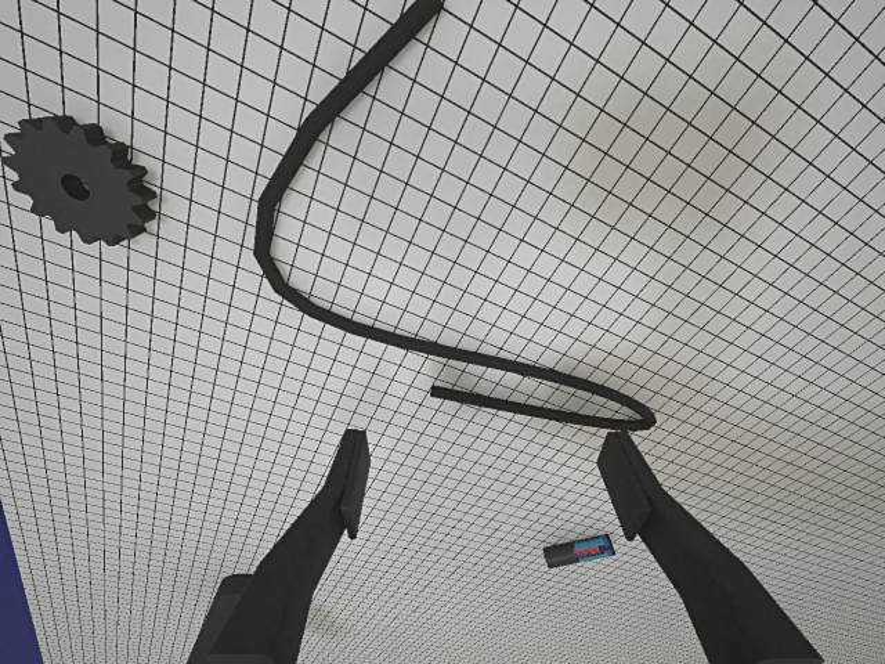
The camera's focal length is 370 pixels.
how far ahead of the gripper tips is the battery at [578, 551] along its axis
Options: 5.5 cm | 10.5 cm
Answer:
5.5 cm
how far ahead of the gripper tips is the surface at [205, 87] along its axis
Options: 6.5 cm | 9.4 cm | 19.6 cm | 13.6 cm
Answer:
6.5 cm
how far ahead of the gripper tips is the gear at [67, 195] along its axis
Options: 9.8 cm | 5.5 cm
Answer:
5.5 cm
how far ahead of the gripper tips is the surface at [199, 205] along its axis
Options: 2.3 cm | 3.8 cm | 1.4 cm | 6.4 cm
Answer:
6.4 cm
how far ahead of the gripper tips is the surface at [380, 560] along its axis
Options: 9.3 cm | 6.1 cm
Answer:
6.1 cm
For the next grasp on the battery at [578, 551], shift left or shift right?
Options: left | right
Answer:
right
